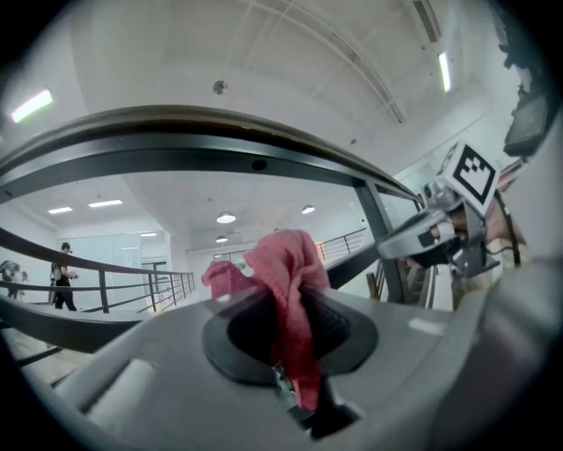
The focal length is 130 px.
Estimate the camera's range to the surface at (333, 141).
8.9 feet
What's the camera's distance to the surface at (354, 105)?
6.5 feet
What's the 3D distance the surface at (332, 256) to the surface at (323, 113)?
16.5 feet
What distance separates the surface at (323, 113) from the camera?
6.9 feet
Is it the surface at (332, 256) or the surface at (379, 287) that's farther from the camera?
the surface at (332, 256)
